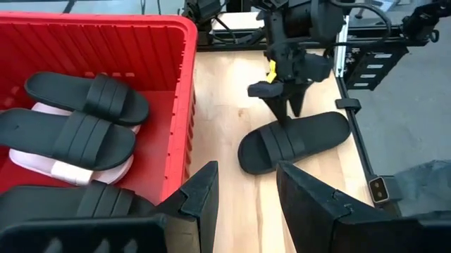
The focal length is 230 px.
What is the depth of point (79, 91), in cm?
46.3
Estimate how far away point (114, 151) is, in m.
0.435
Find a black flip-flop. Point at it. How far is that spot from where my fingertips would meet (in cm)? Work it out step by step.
Where the fingertips would meet: at (248, 168), depth ≈ 11.0 cm
Black flip-flop: at (77, 139), depth ≈ 40.1 cm
Ahead = object depth − fingertip depth = 40.1 − 11.0 = 29.1 cm
Right of the fingertips ≈ -27.5 cm
Down from the fingertips ≈ 0.0 cm
Straight-line distance = √(ahead² + right² + down²) = √(29.1² + (-27.5)² + 0.0²) = 40.0 cm
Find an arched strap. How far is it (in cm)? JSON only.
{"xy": [107, 93], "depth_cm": 45.4}
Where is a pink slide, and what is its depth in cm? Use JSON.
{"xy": [52, 168], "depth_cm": 43.4}
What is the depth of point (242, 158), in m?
0.475
